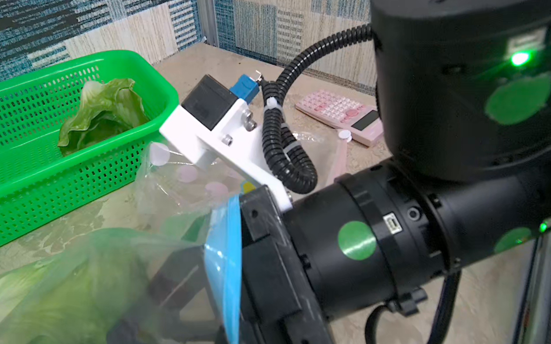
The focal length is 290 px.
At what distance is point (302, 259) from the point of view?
11.7cm

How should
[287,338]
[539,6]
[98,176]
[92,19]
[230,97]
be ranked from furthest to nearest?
[92,19] → [98,176] → [230,97] → [287,338] → [539,6]

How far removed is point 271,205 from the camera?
4.51 inches

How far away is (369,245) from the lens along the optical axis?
12.1cm

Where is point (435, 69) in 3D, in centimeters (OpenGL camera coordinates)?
(4.5, 2.8, -9.1)

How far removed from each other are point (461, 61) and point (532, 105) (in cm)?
2.6

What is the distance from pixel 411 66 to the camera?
0.095 meters

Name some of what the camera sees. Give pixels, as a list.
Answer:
- light blue zip strip (227, 277)
- clear zip-top bag (47, 304)

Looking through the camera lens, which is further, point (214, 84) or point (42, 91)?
point (42, 91)

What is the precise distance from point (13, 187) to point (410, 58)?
1.173 feet

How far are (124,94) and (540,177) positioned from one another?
40.1 centimetres

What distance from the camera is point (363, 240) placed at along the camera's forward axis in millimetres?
121

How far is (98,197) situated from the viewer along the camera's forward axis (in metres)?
0.375

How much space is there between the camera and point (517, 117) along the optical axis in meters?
0.097

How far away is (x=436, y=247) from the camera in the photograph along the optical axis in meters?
0.127

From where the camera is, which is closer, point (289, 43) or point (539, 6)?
point (539, 6)

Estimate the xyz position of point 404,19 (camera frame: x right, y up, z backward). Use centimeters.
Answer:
(3.5, 4.0, -8.8)

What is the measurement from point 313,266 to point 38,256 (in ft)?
1.194
